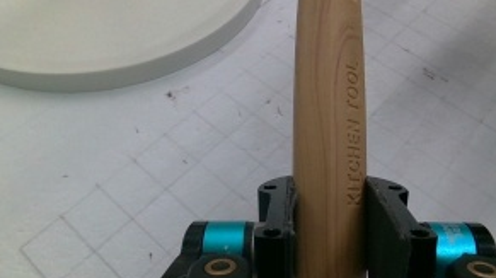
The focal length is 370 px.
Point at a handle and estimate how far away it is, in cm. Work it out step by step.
Location: (329, 101)
Endpoints: (294, 167), (365, 167)
Size in pixels = 365 - 294 = 71 px
Actual size ≈ 1.7 cm
Distance from the camera = focal length × actual size / size in pixels = 370 × 1.7 / 71 = 8.9 cm
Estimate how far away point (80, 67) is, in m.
0.190
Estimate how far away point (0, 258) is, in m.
0.153
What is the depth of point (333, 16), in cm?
9.3
